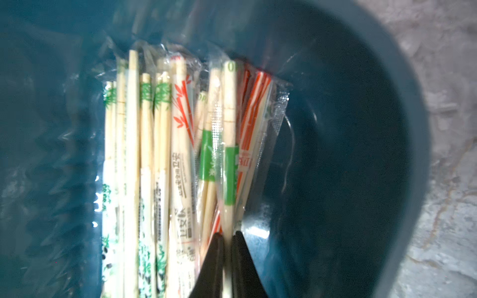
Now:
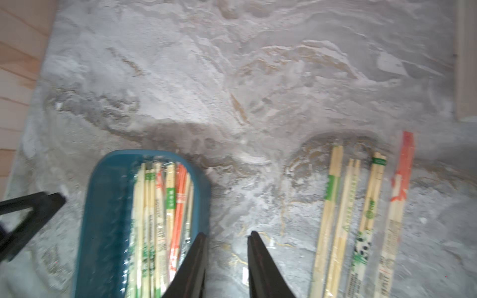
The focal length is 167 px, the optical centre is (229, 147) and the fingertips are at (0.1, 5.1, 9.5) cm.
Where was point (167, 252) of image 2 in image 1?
[199, 265]
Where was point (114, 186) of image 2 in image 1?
[47, 103]
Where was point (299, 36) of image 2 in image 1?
out of view
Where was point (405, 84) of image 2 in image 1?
out of view
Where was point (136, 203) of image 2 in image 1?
[114, 153]
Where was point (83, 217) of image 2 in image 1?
out of view
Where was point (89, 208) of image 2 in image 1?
out of view
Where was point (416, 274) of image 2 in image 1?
out of view
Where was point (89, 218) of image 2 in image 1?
out of view
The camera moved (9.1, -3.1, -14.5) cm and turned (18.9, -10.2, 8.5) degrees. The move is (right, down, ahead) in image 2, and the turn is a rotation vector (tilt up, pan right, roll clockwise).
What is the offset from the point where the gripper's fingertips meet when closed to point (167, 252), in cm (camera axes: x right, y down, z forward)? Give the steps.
In image 1: (199, 265)
Lens distortion: small
Corrected for the turn = (199, 265) rotated by (-18.9, 10.2, -8.5) degrees = (253, 379)
Disparity in y = 379 − 252 = 127 px
Pixels from centre = 379 − 147 = 232 px
Depth = (focal length × move down − pixels from centre × move ahead) / disparity = (167 × (-3.1) − 232 × (-14.5)) / 127 = (-517.7 − (-3364)) / 127 = 2846.3 / 127 = 22.4 cm
Right of the camera ≈ -8.3 cm
Down from the camera ≈ 13.2 cm
Offset = (right, down, depth) − fingertips = (-8.3, 13.2, 22.4) − (0.1, 5.1, 9.5) = (-8.4, 8.1, 12.9) cm
Would closing now pinch that exact spot? no
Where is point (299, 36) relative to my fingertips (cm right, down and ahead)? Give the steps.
In image 1: out of view, so can't triangulate
Depth ≈ 23.5 cm
Right of the camera ≈ 10.0 cm
Down from the camera ≈ -14.5 cm
Offset = (right, down, depth) − fingertips = (10.0, -14.5, 23.5) − (0.1, 5.1, 9.5) = (9.9, -19.6, 14.0) cm
Would closing now pinch that exact spot? no
